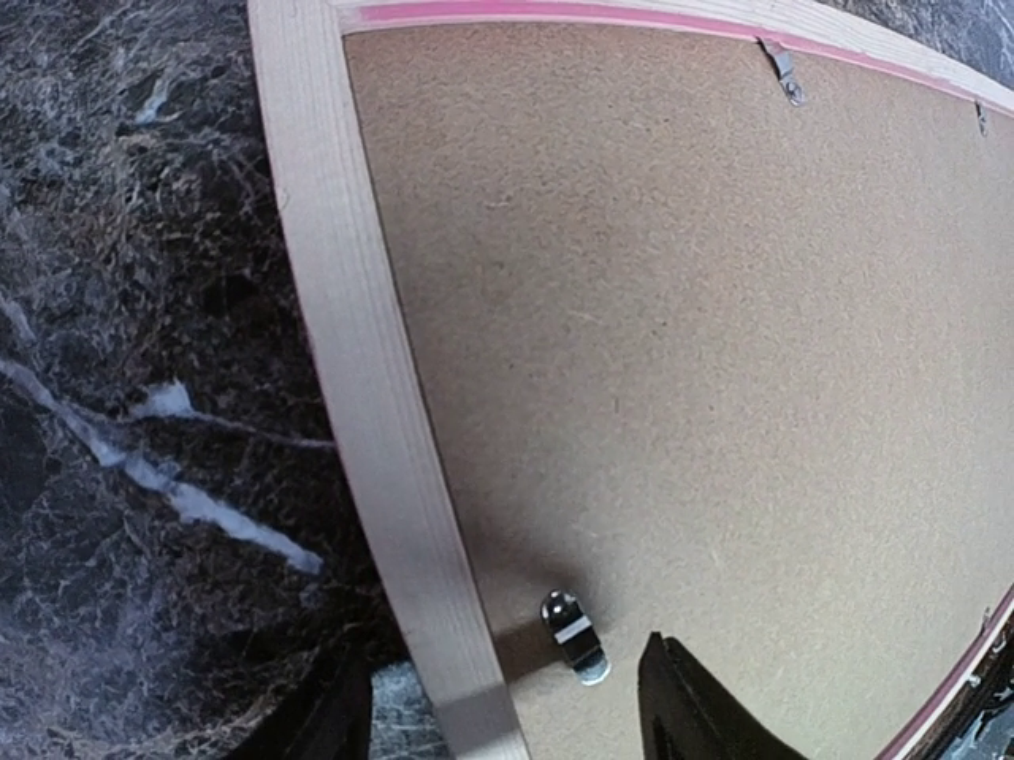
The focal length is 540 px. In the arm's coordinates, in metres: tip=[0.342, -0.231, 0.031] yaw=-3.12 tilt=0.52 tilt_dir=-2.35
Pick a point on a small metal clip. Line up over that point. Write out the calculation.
Small metal clip: pixel (564, 618)
Spot straight below the gripper: (492, 652)
Error right in the picture ~ 0.018 m
Error up in the picture ~ 0.002 m
Picture right, in the arm's axes = (cos(yaw), sin(yaw)) = (cos(-3.12), sin(-3.12)) = (-1.000, -0.022)
Picture up, in the arm's axes = (-sin(yaw), cos(yaw)) = (0.022, -1.000)
Move = error right * picture right + error up * picture up = 0.018 * (-1.000, -0.022) + 0.002 * (0.022, -1.000) = (-0.018, -0.002) m
Target = tip + move = (0.342, -0.231) + (-0.018, -0.002) = (0.324, -0.233) m
Distance to move = sqrt((-0.018)**2 + (-0.002)**2) = 0.018 m
Lined up already (within 0.02 m)? 0.018 < 0.02, so yes
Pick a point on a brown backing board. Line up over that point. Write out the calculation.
Brown backing board: pixel (709, 312)
Spot straight below the gripper: (492, 652)
Error right in the picture ~ 0.056 m
Error up in the picture ~ 0.067 m
Picture right, in the arm's axes = (cos(yaw), sin(yaw)) = (cos(-3.12), sin(-3.12)) = (-1.000, -0.022)
Picture up, in the arm's axes = (-sin(yaw), cos(yaw)) = (0.022, -1.000)
Move = error right * picture right + error up * picture up = 0.056 * (-1.000, -0.022) + 0.067 * (0.022, -1.000) = (-0.055, -0.068) m
Target = tip + move = (0.342, -0.231) + (-0.055, -0.068) = (0.287, -0.299) m
Distance to move = sqrt((-0.055)**2 + (-0.068)**2) = 0.087 m
Lined up already (within 0.02 m)? 0.087 >= 0.02, so no
